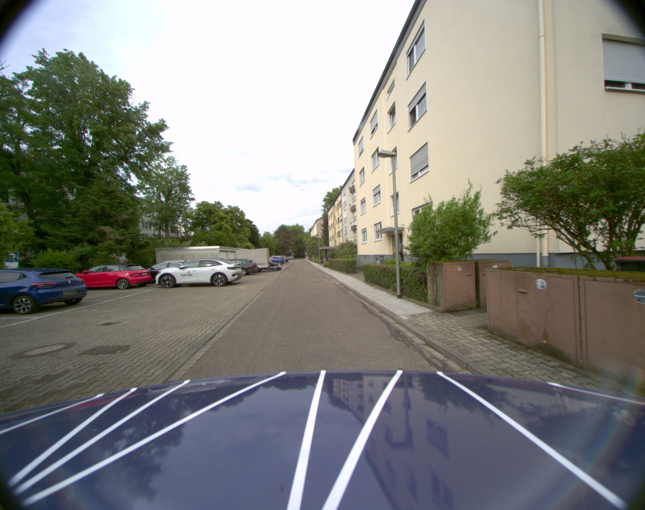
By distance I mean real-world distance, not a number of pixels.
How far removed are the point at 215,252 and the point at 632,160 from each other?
78.1 ft

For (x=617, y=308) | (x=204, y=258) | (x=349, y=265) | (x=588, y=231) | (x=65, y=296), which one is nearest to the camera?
(x=617, y=308)

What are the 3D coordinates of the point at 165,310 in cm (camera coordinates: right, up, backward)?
(-557, -186, -797)

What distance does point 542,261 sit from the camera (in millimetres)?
5528

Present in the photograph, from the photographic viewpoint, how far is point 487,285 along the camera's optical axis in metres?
3.70

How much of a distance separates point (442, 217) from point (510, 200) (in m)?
2.57

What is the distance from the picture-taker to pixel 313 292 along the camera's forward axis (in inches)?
391

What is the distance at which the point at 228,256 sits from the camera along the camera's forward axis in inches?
970

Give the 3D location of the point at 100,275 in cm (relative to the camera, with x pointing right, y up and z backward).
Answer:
(-1194, -96, -1209)

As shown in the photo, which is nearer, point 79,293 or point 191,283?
point 79,293

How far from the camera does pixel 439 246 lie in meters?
5.64

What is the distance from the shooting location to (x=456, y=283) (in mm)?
4998

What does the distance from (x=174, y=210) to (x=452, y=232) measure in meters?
44.9

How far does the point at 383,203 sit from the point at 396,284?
33.0ft

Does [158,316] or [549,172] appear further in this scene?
[158,316]

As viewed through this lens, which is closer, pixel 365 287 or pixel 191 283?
pixel 365 287

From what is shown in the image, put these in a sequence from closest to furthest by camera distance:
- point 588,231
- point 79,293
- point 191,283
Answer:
point 588,231 → point 79,293 → point 191,283

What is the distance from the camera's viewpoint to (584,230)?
105 inches

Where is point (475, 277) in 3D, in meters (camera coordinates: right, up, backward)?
(3.45, -0.45, -5.16)

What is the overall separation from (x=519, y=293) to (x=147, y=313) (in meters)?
9.89

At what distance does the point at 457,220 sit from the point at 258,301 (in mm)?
6948

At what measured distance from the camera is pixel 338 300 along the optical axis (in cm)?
810

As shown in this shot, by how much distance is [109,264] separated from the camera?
49.4ft
